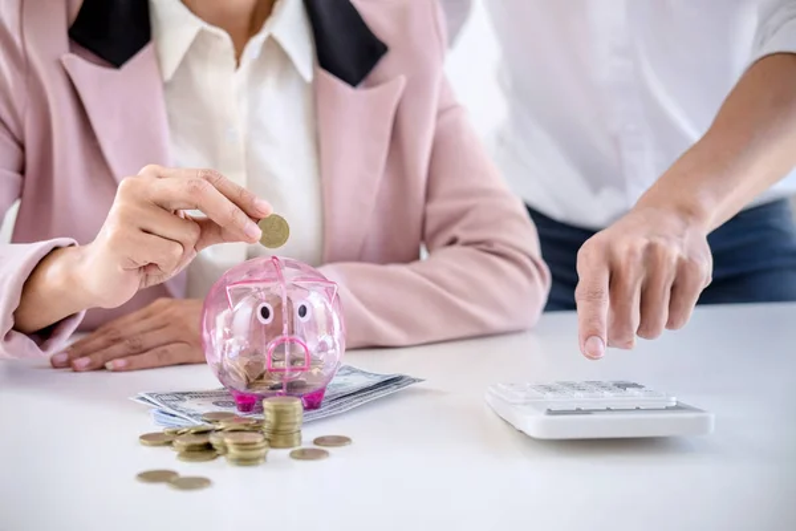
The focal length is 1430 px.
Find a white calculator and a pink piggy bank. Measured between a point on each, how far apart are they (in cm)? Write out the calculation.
White calculator: at (595, 410), depth: about 90.6 cm
Pink piggy bank: at (273, 331), depth: about 96.5 cm
Gap across the image: about 21.4 cm
Depth gap = 96.5 - 90.6 = 5.9 cm
Straight-line distance = sqrt(gap across the image^2 + depth gap^2) = sqrt(21.4^2 + 5.9^2) = 22.2 cm
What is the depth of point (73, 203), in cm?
130.4
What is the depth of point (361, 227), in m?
1.385
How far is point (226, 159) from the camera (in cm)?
135.0
